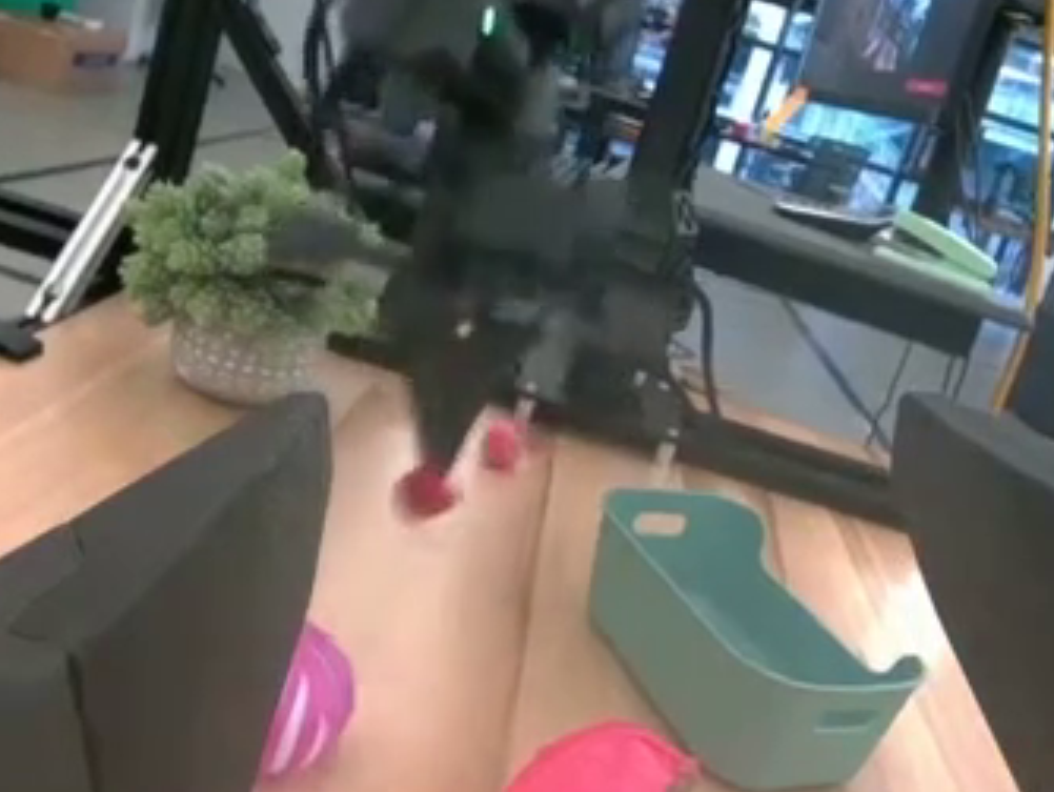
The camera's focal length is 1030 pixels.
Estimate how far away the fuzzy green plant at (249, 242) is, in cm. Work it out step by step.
True span ≈ 10.2 cm
Endpoints: (249, 168), (249, 339)
Apparent span = 339 − 168 = 171 px
Distance from the camera = focal length × true span ÷ apparent span = 1030 × 10.2 ÷ 171 = 61.4 cm
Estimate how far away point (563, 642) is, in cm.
48.1
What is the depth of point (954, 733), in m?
0.506
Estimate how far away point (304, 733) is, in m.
0.336
